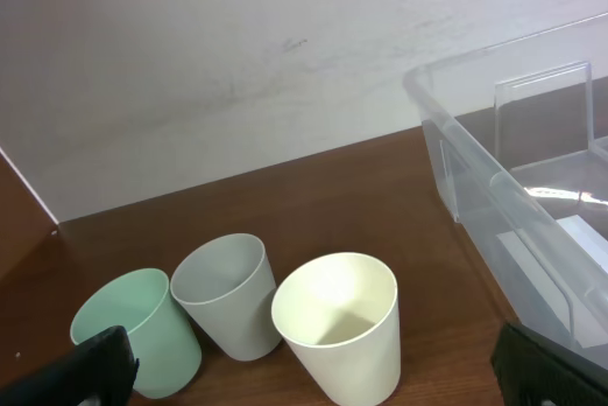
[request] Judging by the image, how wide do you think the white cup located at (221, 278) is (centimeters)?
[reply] 6.7 centimeters
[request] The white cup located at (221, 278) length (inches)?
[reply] 4.0 inches
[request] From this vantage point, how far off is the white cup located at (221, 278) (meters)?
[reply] 0.331 meters
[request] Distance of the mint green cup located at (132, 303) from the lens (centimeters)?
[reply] 32.5 centimeters
